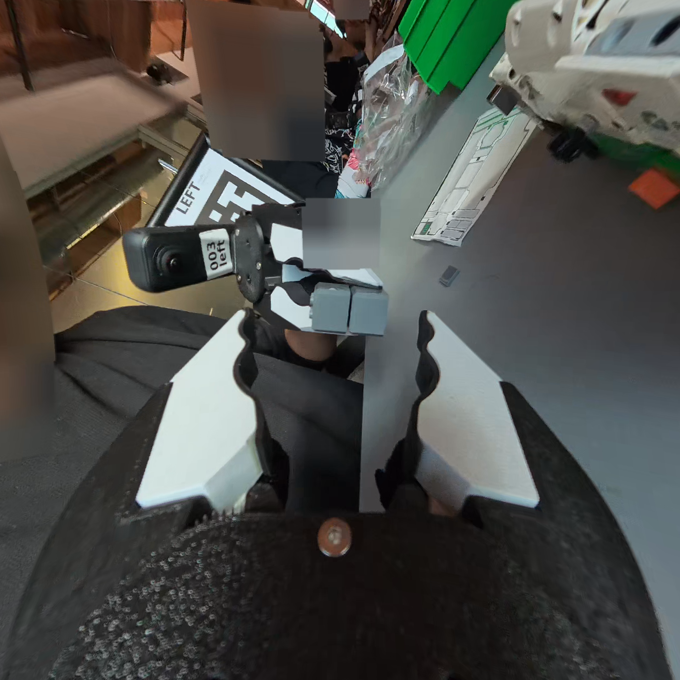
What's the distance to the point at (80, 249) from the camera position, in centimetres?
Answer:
305.0 centimetres
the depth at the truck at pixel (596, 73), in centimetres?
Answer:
7.6 centimetres
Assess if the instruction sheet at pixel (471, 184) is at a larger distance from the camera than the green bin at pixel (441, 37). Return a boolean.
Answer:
false
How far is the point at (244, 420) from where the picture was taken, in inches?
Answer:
3.0 inches
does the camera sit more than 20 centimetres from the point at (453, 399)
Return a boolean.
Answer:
false
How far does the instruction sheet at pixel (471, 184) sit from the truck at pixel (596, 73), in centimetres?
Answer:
23.0 centimetres
